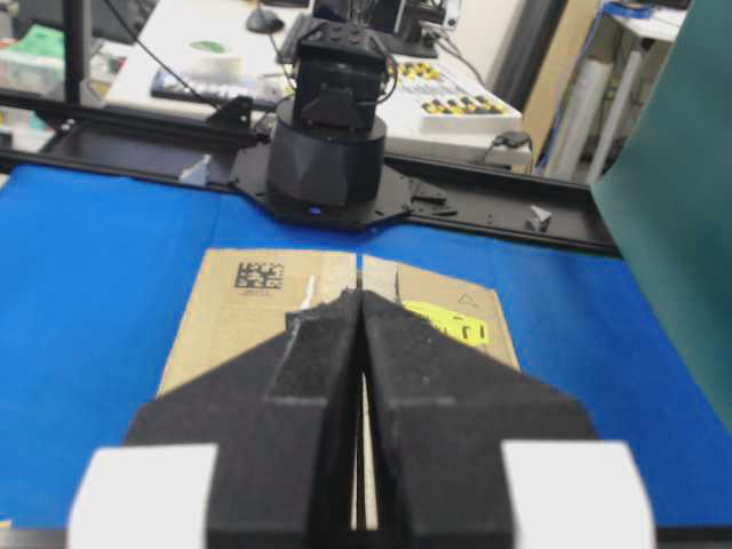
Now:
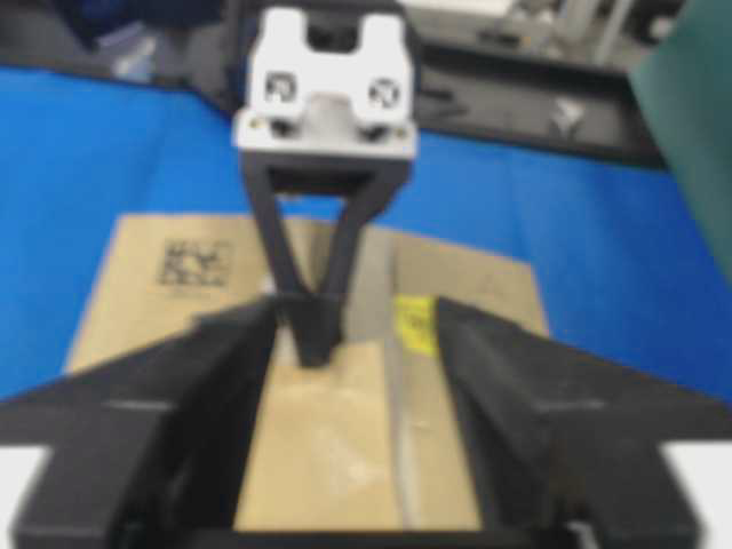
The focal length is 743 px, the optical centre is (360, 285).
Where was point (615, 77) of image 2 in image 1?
[579, 189]
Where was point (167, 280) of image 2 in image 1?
[240, 286]
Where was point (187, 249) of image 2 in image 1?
[252, 268]
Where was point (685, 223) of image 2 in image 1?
[635, 295]
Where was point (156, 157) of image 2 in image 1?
[211, 237]
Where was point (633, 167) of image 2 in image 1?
[592, 255]
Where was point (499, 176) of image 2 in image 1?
[482, 258]
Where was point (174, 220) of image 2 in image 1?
[242, 252]
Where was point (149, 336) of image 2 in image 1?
[230, 315]
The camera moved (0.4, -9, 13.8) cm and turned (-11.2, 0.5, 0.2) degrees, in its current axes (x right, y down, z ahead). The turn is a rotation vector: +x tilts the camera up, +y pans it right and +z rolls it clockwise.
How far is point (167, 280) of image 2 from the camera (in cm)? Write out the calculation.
Match in image 1: (240, 286)
Lens distortion: small
Corrected for the turn = (240, 286) rotated by (11.2, -0.5, -0.2) degrees = (231, 139)
Shift in y = 139 - 280 = -141 px
Pixels from centre = 139 - 285 = -146 px
Depth = (focal length × move down - pixels from centre × move ahead) / shift = (743 × (-9) - (-146) × 13.8) / (-141) = (-6687 - (-2014.8)) / (-141) = -4672.2 / (-141) = 33.1 cm
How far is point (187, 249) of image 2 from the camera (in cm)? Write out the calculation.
Match in image 1: (252, 268)
Lens distortion: small
Corrected for the turn = (252, 268) rotated by (11.2, -0.5, -0.2) degrees = (242, 120)
Shift in y = 120 - 249 = -129 px
Pixels from centre = 120 - 285 = -165 px
Depth = (focal length × move down - pixels from centre × move ahead) / shift = (743 × (-9) - (-165) × 13.8) / (-129) = (-6687 - (-2277)) / (-129) = -4410 / (-129) = 34.2 cm
